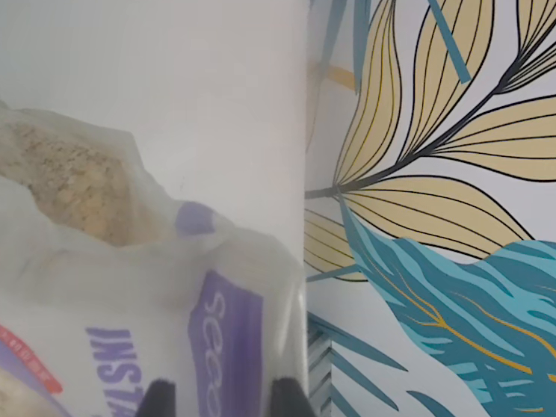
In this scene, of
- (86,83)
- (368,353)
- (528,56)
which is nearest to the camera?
(86,83)

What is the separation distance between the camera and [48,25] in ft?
0.837

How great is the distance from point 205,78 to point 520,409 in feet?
1.330

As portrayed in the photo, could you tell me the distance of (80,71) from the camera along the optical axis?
0.279 metres

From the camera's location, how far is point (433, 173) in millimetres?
510

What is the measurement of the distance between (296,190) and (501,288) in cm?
20.1

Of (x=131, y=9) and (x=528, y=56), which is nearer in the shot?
(x=131, y=9)

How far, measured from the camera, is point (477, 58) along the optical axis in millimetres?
459

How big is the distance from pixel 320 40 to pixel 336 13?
3.2 cm

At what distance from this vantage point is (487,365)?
531mm

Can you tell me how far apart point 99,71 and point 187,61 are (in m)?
0.080

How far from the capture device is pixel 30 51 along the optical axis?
0.250m

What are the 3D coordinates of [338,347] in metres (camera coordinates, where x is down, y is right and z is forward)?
(0.145, 0.065, 0.630)

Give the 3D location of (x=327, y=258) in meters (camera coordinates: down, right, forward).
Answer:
(0.049, 0.053, 0.606)

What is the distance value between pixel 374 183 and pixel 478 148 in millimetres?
109

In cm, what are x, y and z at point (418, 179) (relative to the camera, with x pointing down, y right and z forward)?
(-3.1, 13.6, 52.0)

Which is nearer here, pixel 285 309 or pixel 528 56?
pixel 285 309

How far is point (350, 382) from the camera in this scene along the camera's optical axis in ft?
2.075

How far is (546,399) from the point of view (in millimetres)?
510

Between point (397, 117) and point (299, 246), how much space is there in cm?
15.8

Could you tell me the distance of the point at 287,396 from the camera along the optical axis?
9.4 centimetres

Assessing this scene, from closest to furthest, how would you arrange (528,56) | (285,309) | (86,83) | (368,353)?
1. (285,309)
2. (86,83)
3. (528,56)
4. (368,353)
